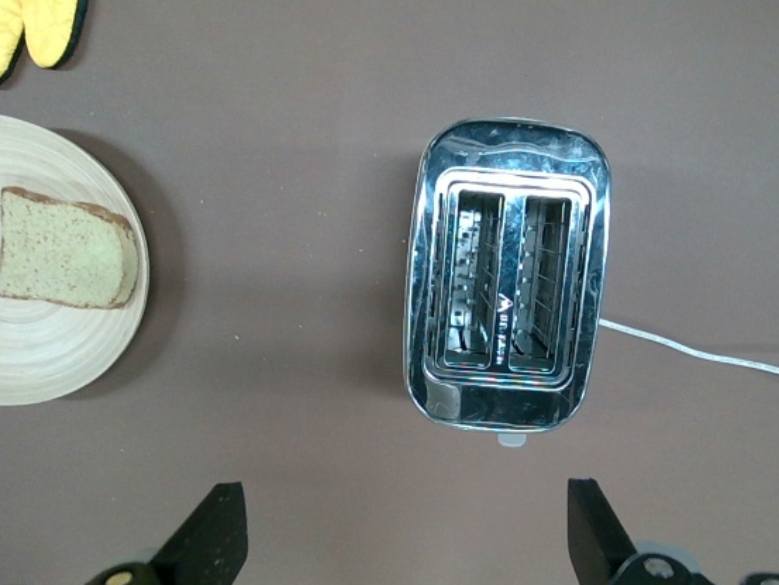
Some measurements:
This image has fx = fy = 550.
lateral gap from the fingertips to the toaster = 6.5 cm right
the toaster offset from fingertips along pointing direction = 26.8 cm
